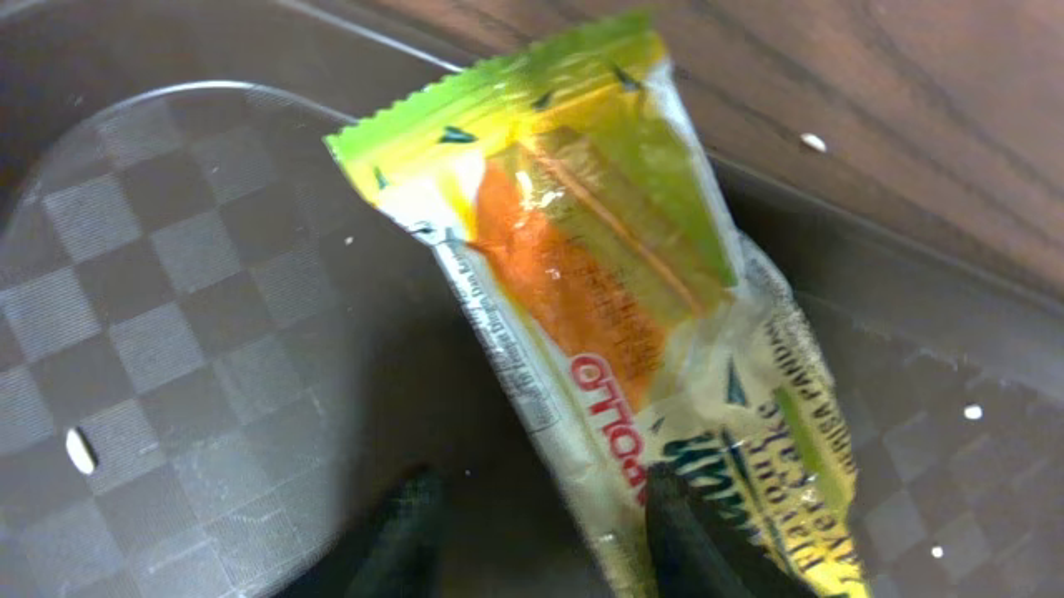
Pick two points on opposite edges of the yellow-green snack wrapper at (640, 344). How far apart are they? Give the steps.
Physical span: about 5.1 cm
Endpoints: (518, 408), (776, 274)
Apparent span = sqrt((776 - 518)^2 + (408 - 274)^2) = 291 px
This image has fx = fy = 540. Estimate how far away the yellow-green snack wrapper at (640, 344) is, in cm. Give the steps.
Depth = focal length * physical span / apparent span = 540 * 5.1 / 291 = 9.5 cm
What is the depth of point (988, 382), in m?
0.127
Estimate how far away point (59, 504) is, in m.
0.091
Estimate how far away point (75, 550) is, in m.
0.091
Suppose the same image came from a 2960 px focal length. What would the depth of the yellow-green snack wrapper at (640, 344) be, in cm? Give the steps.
Depth = focal length * physical span / apparent span = 2960 * 5.1 / 291 = 51.9 cm
